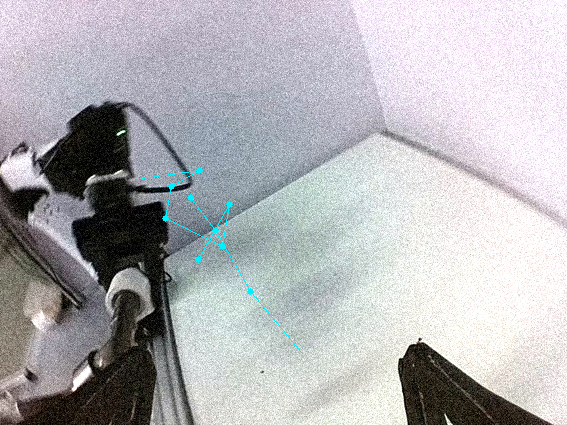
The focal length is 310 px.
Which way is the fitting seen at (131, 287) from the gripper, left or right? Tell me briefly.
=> The answer is left.
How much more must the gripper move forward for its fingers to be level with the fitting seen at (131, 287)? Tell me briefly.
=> Still 12.4 cm.
